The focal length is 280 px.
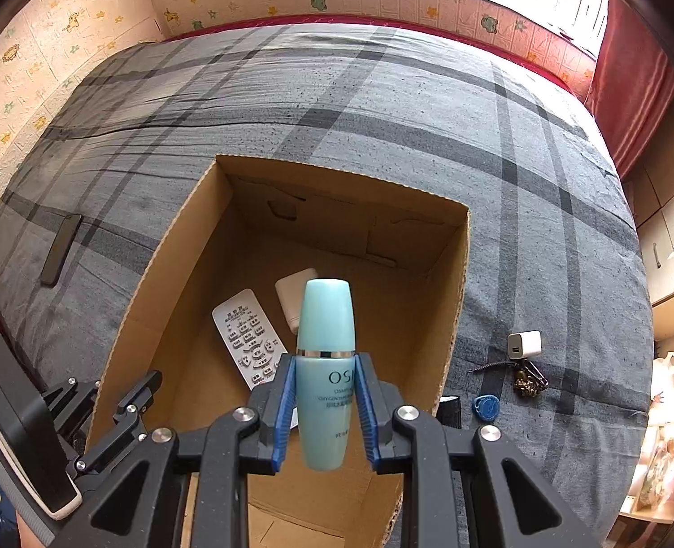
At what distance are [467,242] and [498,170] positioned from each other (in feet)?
0.875

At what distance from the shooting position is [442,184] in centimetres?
33.0

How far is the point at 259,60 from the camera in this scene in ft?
1.664

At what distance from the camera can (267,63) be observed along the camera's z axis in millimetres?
496

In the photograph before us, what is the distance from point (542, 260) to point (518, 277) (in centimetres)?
5.5

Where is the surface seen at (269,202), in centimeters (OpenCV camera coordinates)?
(-6.3, -6.8, 25.2)

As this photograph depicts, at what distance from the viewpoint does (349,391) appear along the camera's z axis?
0.106 meters

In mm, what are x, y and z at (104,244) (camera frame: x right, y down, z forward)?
(-361, -53, 317)

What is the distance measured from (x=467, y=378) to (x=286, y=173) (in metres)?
0.248

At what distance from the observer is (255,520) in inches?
6.31

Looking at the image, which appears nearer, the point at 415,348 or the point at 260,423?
the point at 260,423

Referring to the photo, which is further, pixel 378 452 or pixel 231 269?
pixel 231 269

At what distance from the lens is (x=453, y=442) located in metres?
0.069

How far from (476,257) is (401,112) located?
0.277 meters

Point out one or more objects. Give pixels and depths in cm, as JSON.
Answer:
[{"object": "turquoise bottle", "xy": [326, 338], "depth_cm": 10.9}]

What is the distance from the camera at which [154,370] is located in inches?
7.18

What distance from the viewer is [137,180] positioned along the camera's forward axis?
371 millimetres

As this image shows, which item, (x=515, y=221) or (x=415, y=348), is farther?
(x=515, y=221)
